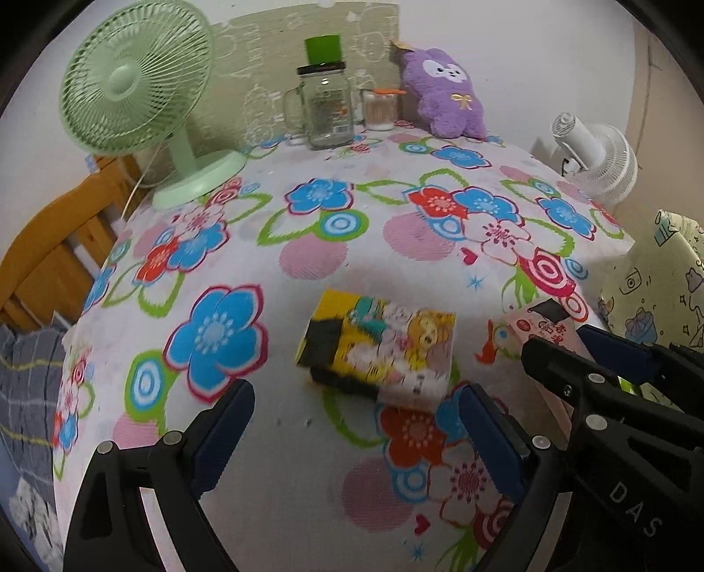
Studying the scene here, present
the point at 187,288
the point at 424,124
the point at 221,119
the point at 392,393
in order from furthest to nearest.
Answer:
the point at 424,124, the point at 221,119, the point at 187,288, the point at 392,393

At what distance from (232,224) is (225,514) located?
0.252m

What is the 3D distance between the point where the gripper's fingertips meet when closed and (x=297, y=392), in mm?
33

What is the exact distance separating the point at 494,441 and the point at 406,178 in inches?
10.91

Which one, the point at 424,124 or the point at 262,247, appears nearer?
the point at 262,247

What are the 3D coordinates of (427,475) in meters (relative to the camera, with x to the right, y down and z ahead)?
(0.034, 0.079, 0.106)

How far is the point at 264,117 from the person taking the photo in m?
0.396

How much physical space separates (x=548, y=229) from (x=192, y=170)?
1.561 feet

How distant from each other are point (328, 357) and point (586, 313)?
0.191m

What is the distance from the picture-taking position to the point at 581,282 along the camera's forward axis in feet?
0.552

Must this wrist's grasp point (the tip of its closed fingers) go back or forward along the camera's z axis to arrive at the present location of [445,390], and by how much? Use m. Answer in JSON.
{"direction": "back", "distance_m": 0.022}

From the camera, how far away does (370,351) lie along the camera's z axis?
12.6cm

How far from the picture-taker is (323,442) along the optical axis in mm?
121

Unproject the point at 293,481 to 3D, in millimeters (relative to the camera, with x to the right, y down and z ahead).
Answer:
(-30, 84, 109)

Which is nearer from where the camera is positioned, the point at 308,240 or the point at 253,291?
the point at 253,291

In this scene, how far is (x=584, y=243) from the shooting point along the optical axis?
19.9cm

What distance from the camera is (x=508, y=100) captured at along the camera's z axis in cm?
45.1

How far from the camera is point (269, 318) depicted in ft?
0.559

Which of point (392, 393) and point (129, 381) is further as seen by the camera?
point (129, 381)

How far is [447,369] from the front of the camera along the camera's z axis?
0.115 metres

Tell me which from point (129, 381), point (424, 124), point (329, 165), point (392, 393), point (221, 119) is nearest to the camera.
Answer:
point (392, 393)

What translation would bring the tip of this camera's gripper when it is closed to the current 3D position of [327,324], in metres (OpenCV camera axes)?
(-0.014, -0.026, 0.006)

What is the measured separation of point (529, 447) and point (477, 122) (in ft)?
1.657

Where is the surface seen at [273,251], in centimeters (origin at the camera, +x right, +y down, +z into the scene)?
(-6.6, -4.6, 21.2)

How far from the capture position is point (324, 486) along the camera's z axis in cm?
10.7

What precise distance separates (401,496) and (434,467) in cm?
2.1

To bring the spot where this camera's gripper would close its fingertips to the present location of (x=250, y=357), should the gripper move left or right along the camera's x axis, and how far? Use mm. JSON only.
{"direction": "left", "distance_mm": 63}
